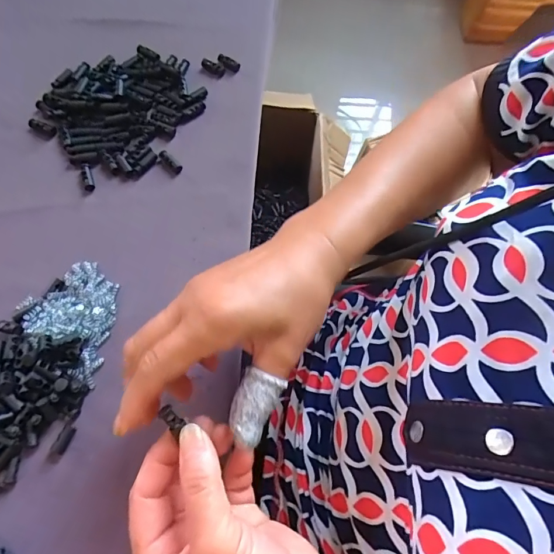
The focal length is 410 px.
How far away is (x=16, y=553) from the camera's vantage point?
0.262 meters

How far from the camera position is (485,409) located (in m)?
0.176

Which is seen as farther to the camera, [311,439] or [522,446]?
[311,439]

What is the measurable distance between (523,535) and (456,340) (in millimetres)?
80

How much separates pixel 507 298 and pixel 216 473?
162mm

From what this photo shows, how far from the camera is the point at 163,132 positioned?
1.275 ft

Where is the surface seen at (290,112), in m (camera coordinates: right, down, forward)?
(0.027, -0.322, 0.808)

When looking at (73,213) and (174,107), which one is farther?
(174,107)

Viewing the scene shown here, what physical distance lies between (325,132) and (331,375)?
1.990 ft

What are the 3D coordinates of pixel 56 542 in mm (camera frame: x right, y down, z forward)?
(-141, 170, 265)

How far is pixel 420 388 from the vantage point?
210mm

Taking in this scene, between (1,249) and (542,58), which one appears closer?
(542,58)

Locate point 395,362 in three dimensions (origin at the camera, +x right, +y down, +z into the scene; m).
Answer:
(0.074, 0.053, 0.260)

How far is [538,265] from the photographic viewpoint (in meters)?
0.181

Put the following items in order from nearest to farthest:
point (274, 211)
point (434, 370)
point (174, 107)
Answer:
point (434, 370), point (174, 107), point (274, 211)

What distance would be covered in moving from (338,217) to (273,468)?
8.50 inches

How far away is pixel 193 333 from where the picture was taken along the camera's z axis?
0.692 ft

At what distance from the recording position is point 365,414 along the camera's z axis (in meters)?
0.260

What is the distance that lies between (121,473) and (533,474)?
24.0 centimetres

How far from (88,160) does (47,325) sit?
0.156 m

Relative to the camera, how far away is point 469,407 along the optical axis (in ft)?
0.594

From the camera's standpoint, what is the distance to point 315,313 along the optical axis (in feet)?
0.786

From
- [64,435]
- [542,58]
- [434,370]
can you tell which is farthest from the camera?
[64,435]
